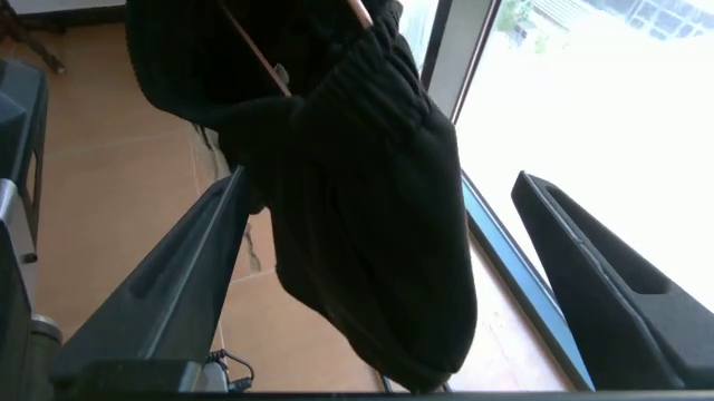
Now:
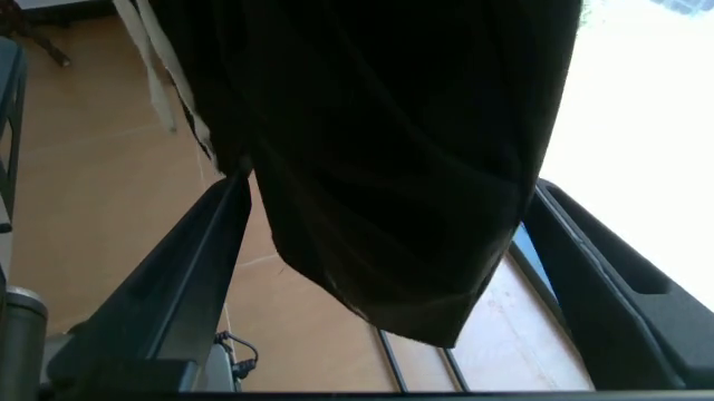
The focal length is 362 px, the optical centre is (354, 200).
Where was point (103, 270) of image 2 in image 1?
[95, 282]
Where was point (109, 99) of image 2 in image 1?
[105, 108]
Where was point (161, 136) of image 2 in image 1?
[157, 148]
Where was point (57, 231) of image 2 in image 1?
[48, 241]
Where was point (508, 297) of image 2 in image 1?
[497, 317]
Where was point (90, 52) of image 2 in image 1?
[87, 60]
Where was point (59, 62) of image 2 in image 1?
[54, 69]
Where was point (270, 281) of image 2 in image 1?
[264, 297]
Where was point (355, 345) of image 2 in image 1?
[347, 363]
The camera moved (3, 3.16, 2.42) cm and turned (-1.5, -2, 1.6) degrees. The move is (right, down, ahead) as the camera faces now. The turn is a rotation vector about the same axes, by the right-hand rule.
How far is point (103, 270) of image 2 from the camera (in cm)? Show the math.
In image 1: (95, 282)
Lens distortion: small
With the camera's turn undone = (95, 282) rotated by (1.5, 2, -1.6) degrees = (117, 277)
Disparity in x = 117 - 103 = 14 px
Pixels from centre = 117 - 354 = -237 px
Depth = (focal length * move right - pixels from centre * move ahead) / disparity = (362 * 3 - (-237) * 2.42) / 14 = (1086 - (-573.54)) / 14 = 1659.54 / 14 = 118.5 cm
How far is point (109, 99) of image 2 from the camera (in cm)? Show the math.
In image 1: (105, 108)
Lens distortion: small
With the camera's turn undone = (105, 108) rotated by (1.5, 2, -1.6) degrees = (119, 107)
Disparity in x = 119 - 109 = 10 px
Pixels from centre = 119 - 354 = -235 px
Depth = (focal length * move right - pixels from centre * move ahead) / disparity = (362 * 3 - (-235) * 2.42) / 10 = (1086 - (-568.7)) / 10 = 1654.7 / 10 = 165.5 cm
